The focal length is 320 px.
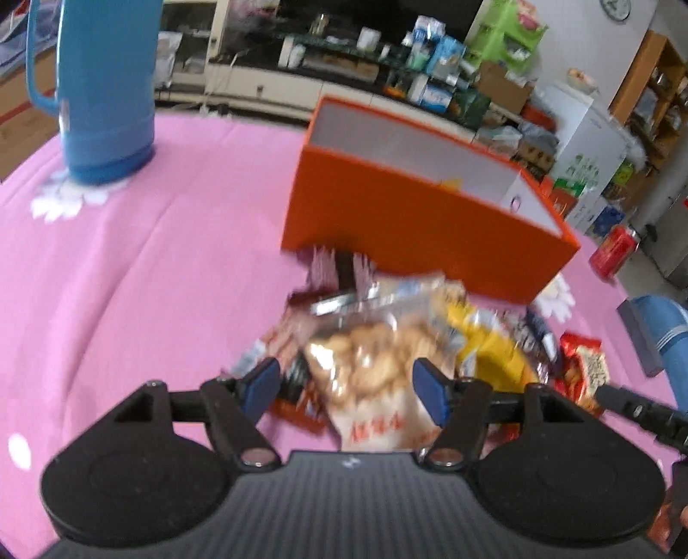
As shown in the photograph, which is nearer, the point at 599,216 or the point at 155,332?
the point at 155,332

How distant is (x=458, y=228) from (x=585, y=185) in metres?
1.934

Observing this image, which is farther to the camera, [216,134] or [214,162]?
[216,134]

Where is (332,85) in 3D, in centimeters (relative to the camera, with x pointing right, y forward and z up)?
(-10.1, 128.1, 93.3)

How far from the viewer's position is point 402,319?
19.4cm

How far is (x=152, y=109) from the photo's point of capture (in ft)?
0.915

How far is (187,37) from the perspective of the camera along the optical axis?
111.7 centimetres

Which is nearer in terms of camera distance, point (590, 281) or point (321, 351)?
point (321, 351)

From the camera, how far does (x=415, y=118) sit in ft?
4.648

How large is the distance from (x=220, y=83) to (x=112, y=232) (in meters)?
1.414

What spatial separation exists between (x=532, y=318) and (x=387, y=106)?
1411 mm

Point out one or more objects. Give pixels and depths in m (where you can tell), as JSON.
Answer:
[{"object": "red can", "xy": [612, 253], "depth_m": 0.471}, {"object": "yellow bag", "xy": [495, 348], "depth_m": 0.169}, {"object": "cream label", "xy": [584, 366], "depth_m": 0.269}, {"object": "orange box", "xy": [409, 224], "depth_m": 0.260}, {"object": "tall blue thermos", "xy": [108, 86]}]

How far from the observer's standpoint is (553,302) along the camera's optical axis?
0.377 m

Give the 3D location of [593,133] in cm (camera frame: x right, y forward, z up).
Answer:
(143.8, 136.4, 91.8)

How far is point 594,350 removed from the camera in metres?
0.293

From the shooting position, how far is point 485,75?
4.425ft

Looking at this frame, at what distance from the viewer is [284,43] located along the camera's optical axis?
1.167 m

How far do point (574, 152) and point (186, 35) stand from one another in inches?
90.45
